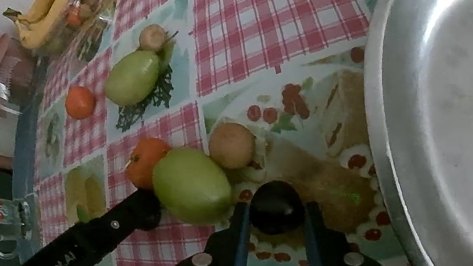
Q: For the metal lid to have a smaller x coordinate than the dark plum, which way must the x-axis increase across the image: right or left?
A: Left
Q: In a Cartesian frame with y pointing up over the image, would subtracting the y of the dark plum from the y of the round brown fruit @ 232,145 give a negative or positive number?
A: Positive
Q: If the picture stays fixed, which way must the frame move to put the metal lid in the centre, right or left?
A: Right
